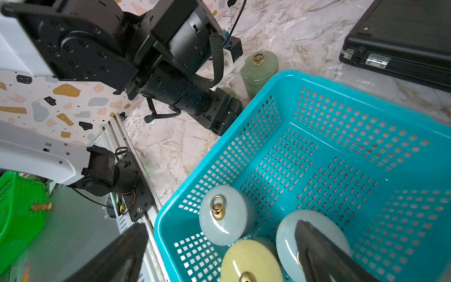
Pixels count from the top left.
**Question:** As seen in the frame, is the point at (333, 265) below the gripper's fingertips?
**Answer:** Yes.

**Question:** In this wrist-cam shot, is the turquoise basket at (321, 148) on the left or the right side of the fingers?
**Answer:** Right.

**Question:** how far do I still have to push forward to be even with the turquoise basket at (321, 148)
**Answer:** 20.6 centimeters.

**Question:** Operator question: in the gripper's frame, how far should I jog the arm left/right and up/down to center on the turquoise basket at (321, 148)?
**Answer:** 19.1 centimeters right, then 6.2 centimeters down.

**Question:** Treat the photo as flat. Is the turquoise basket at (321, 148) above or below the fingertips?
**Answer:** Above.

